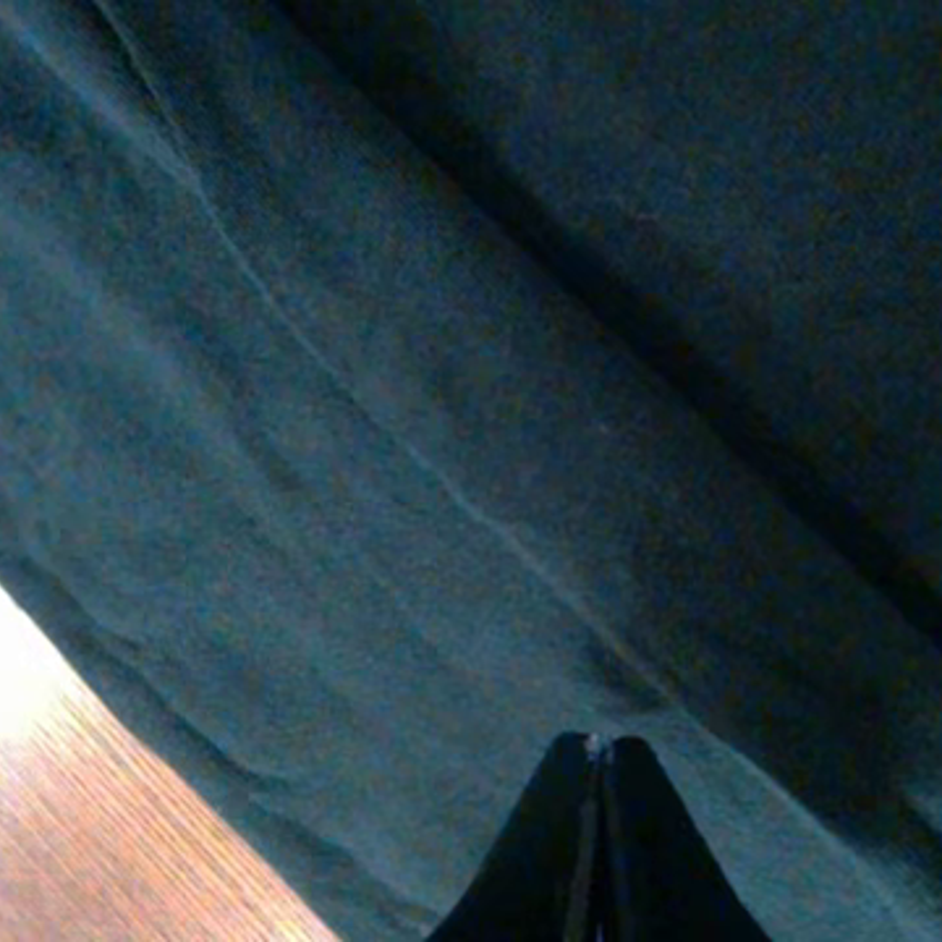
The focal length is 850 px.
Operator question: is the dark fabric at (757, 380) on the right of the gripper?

yes

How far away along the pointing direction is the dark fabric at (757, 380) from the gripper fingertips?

2 cm

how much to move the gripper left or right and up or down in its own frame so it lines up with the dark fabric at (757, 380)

right 2 cm / up 4 cm

